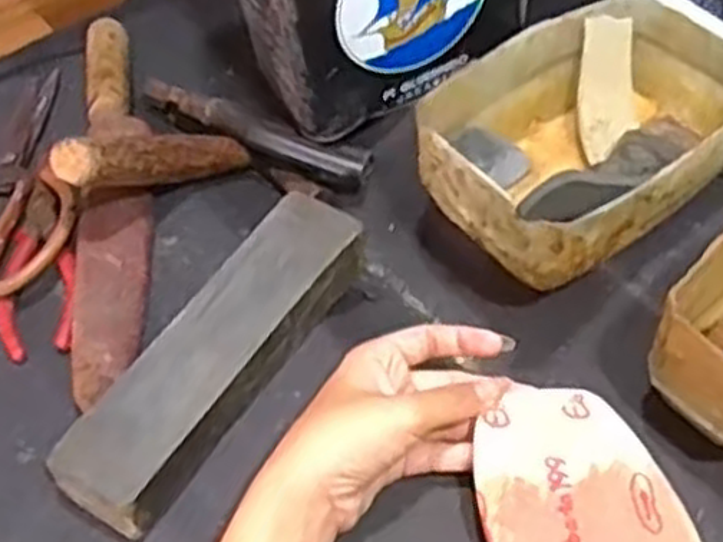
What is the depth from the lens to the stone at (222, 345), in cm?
50.5
